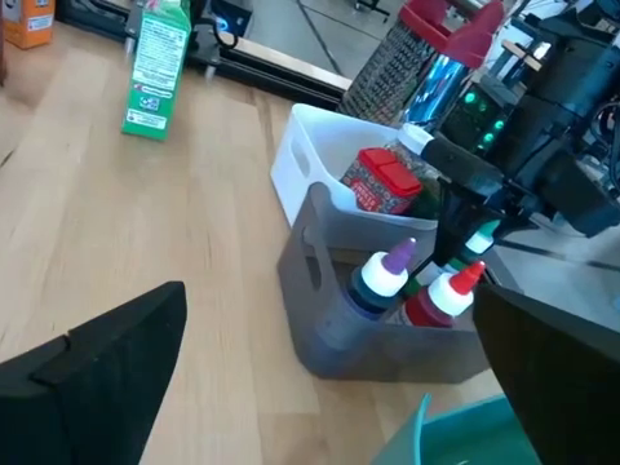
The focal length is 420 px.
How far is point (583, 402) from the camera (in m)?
0.072
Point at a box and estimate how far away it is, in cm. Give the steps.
Location: (165, 25)
Opposite edges: (134, 63), (180, 72)
Span in pixels = √((180 − 134)² + (72 − 63)²) = 47 px
Actual span ≈ 3.9 cm
Depth = focal length × actual span / span in pixels = 420 × 3.9 / 47 = 34.9 cm
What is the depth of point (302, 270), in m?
0.314
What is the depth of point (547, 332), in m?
0.080
